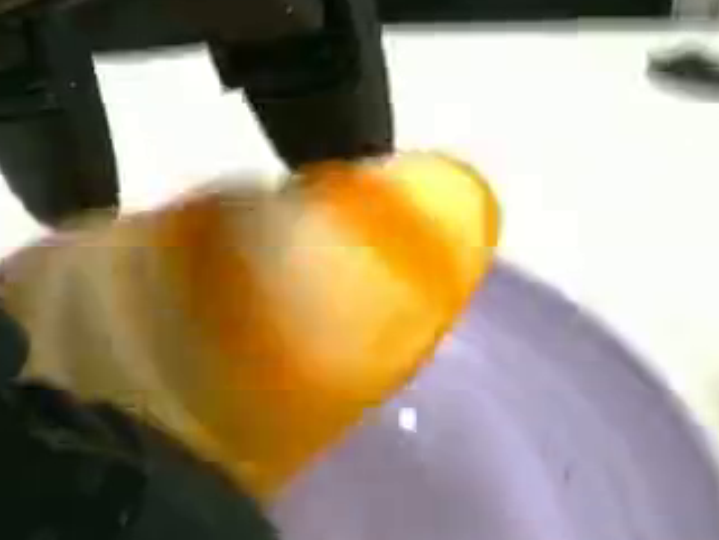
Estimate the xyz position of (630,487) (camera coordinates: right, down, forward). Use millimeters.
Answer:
(63, 51, 224)

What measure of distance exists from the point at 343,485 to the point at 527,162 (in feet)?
0.71

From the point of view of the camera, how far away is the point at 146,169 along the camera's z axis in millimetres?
365

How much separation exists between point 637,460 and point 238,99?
272mm

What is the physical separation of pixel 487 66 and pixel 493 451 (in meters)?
0.30

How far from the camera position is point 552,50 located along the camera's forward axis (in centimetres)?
52.8

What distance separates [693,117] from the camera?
46.3 cm

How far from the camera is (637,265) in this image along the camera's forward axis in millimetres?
342

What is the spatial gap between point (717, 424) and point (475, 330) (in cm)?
7.3

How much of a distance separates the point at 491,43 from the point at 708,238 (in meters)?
0.22

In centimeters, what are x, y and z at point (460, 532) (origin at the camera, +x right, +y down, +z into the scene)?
(2.3, 6.3, 22.5)

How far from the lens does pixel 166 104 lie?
42.0cm

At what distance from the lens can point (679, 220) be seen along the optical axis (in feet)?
1.22

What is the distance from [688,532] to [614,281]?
13.7 cm

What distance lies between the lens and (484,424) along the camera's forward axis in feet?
0.82

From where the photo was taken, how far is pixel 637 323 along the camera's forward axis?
1.023 ft

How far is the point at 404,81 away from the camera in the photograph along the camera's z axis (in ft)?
1.54

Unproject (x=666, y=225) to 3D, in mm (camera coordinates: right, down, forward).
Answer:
(120, -19, 368)
